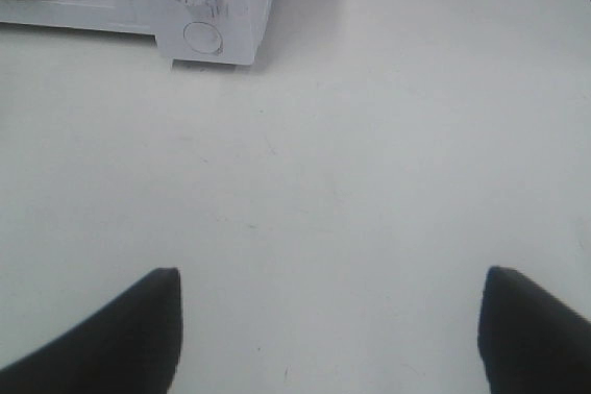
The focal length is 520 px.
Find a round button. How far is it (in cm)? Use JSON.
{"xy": [202, 38], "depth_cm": 49.4}
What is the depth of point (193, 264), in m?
0.393
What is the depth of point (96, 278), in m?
0.382
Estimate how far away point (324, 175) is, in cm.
45.3
